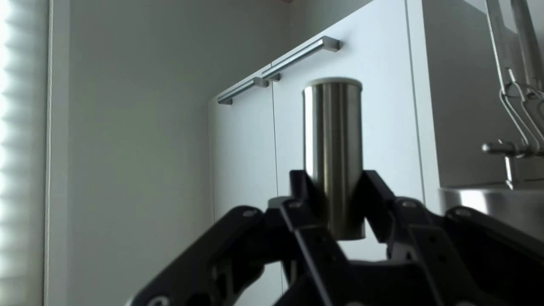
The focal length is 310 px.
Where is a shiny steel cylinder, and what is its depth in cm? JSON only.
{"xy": [333, 131], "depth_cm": 14.3}
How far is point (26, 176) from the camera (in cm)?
72.2
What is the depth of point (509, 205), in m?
0.164
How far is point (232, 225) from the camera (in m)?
0.111
